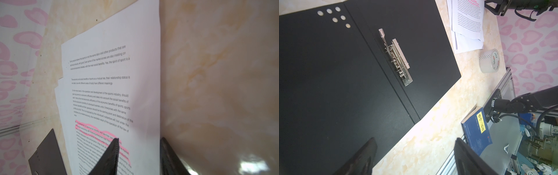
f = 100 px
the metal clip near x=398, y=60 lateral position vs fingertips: left 3.7 cm
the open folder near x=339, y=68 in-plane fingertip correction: left 14.5 cm, up 3.3 cm
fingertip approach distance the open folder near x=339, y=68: 12.7 cm
